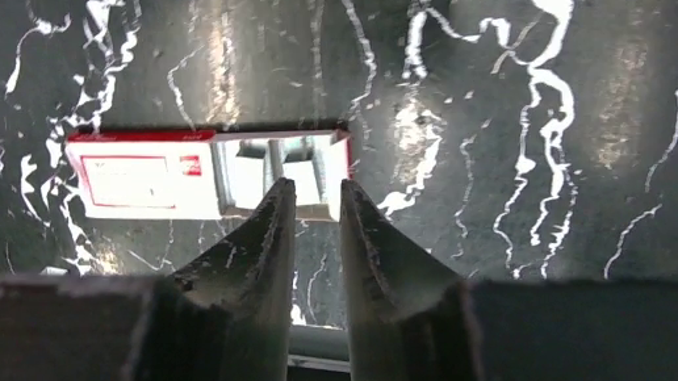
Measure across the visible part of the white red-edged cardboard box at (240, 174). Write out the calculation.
Physical size ~ 12.3 cm
Opposite edges: (78, 174), (348, 174)
Size in pixels = 348 - 78 = 270 px
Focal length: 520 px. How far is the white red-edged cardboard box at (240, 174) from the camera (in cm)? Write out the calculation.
Distance = focal length * physical size / size in pixels = 520 * 12.3 / 270 = 23.7 cm
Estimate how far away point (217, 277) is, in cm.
8.0
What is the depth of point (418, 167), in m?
0.221
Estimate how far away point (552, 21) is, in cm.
19.0
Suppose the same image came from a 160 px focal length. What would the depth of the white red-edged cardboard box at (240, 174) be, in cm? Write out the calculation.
Distance = focal length * physical size / size in pixels = 160 * 12.3 / 270 = 7.3 cm
